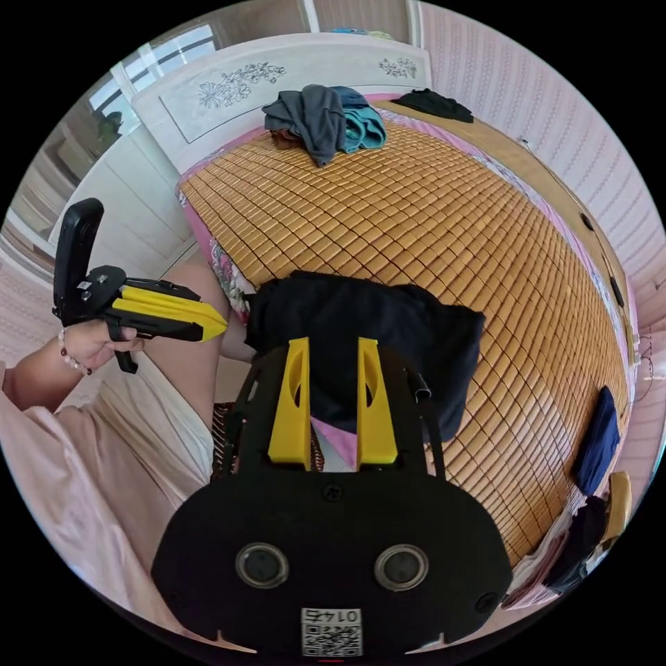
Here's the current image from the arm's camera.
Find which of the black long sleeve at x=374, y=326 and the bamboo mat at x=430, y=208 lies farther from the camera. Farther: the bamboo mat
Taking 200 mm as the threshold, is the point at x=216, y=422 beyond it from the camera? Yes
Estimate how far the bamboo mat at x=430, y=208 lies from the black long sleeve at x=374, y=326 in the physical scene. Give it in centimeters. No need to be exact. Estimated: 31 cm.
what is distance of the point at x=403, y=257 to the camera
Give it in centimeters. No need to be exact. The point at x=403, y=257 sits about 30 cm away.
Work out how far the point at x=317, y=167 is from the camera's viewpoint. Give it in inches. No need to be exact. Depth: 15 in.
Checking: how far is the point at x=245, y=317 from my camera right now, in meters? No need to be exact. The camera is 0.33 m from the point at x=245, y=317.
